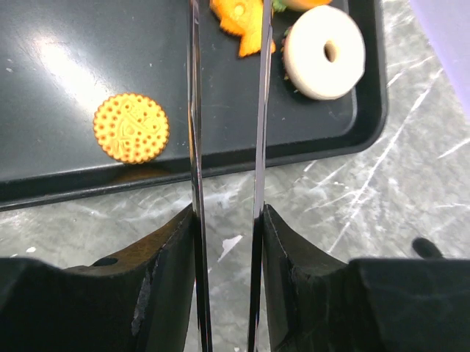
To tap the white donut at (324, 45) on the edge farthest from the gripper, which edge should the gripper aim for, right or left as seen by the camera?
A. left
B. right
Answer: B
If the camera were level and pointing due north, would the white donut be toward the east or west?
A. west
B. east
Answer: B
